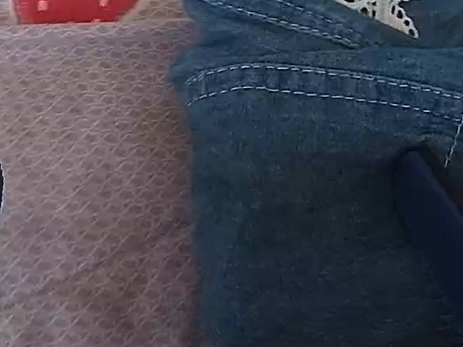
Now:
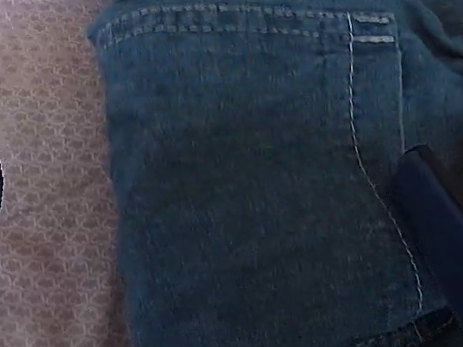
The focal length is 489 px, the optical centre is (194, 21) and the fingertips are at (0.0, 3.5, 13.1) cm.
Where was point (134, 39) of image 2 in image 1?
[231, 95]
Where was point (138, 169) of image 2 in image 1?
[231, 244]
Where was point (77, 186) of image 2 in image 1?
[148, 239]
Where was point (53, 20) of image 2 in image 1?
[120, 56]
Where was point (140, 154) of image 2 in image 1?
[233, 227]
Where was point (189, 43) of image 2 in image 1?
[291, 107]
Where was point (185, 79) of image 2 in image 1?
[284, 147]
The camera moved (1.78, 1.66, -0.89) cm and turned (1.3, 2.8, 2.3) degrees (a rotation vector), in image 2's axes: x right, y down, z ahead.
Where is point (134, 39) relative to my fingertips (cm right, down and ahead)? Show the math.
In image 1: (231, 95)
Lens distortion: small
Corrected for the turn = (231, 95) rotated by (-1.3, -2.8, -2.3) degrees = (210, 105)
Disparity in x = 210 − 134 = 76 px
Pixels from centre = 210 − 194 = 16 px
Depth = (focal length × move right − pixels from centre × move ahead) / disparity = (489 × 1.78 − 16 × (-0.89)) / 76 = (870.42 − (-14.24)) / 76 = 884.66 / 76 = 11.6 cm
Right of the camera = (x − centre x) × depth / focal length = (134 − 194) × 11.6 / 489 = -1.4 cm
Down from the camera = (y − centre y) × depth / focal length = (39 − 21) × 11.6 / 489 = 0.4 cm
From the fingertips = (right, down, depth) − fingertips = (-1.4, 0.4, 11.6) − (0.0, 3.5, 13.1) = (-1.4, -3.1, -1.5) cm
Between the fingers? no
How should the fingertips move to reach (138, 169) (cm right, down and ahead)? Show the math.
In image 1: (231, 244)
Lens distortion: too large to triangulate
Depth ≈ 11.2 cm
Right of the camera = (x − centre x) × depth / focal length = (138 − 194) × 11.2 / 489 = -1.3 cm
Down from the camera = (y − centre y) × depth / focal length = (169 − 21) × 11.2 / 489 = 3.4 cm
From the fingertips = (right, down, depth) − fingertips = (-1.3, 3.4, 11.2) − (0.0, 3.5, 13.1) = (-1.3, -0.1, -1.9) cm
Between the fingers? yes
